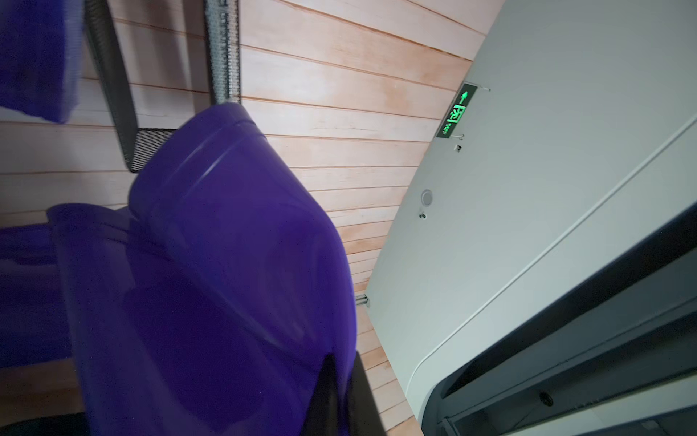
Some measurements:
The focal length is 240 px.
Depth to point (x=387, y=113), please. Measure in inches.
approximately 22.9 inches
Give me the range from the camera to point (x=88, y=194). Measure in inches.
approximately 16.8 inches
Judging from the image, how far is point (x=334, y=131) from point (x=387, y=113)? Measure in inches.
approximately 5.5 inches
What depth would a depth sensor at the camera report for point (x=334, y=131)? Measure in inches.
approximately 21.8 inches
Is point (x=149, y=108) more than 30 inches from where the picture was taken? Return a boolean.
false
